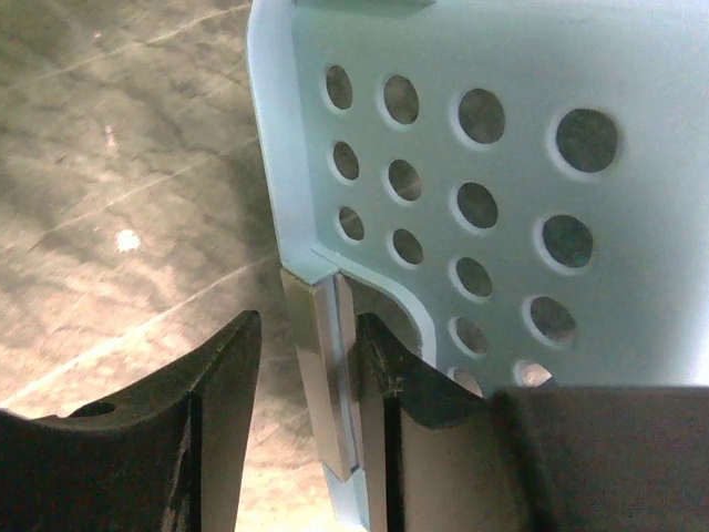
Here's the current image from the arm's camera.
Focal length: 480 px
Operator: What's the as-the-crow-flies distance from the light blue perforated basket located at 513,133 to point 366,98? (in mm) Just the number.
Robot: 35
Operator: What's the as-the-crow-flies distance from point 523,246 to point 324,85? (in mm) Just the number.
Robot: 58
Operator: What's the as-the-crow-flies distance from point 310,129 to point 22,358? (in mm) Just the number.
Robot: 107
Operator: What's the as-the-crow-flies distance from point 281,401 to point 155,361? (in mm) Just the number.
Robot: 57
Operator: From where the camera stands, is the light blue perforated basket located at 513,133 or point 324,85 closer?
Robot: light blue perforated basket located at 513,133
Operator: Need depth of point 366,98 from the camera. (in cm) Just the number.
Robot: 10.6
